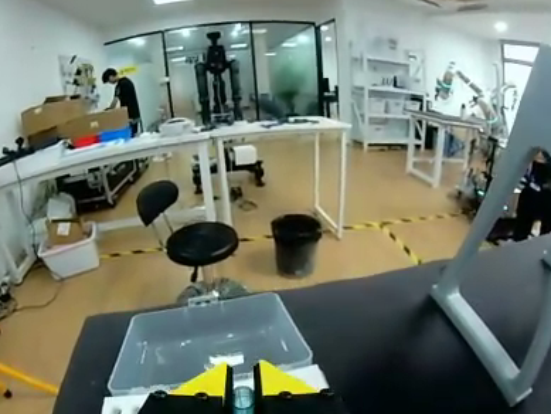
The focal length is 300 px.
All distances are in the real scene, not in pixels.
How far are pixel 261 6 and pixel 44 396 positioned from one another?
6.04 meters

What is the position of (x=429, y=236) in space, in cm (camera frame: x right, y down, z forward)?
(113.6, 17.4, 200.0)

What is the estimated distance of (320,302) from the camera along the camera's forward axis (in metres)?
0.30

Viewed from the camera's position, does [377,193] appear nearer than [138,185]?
Yes

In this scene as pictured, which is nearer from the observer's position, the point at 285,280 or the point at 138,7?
the point at 285,280

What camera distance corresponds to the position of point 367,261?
1.73 meters

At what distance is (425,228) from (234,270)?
145.6 centimetres

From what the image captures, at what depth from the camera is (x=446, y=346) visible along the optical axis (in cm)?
23.3

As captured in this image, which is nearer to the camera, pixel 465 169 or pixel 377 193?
pixel 377 193

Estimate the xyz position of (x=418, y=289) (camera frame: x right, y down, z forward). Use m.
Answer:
(0.168, 0.089, 0.312)

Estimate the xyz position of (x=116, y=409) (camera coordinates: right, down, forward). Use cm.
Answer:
(-8.7, 11.0, 12.2)

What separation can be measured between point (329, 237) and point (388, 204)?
83.0 cm

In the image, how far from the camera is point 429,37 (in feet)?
13.39

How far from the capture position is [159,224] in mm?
2203

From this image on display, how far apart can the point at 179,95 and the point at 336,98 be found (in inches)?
115.15

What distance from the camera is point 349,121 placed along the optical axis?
4713mm

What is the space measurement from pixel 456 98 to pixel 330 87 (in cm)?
247.2

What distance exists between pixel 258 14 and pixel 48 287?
17.609ft

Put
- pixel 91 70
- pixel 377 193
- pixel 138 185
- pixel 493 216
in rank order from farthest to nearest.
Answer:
pixel 91 70 → pixel 138 185 → pixel 377 193 → pixel 493 216

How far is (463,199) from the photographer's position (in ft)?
8.66

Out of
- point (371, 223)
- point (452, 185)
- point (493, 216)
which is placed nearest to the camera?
point (493, 216)

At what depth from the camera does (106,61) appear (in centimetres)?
451.5

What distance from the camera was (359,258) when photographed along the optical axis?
1.77m
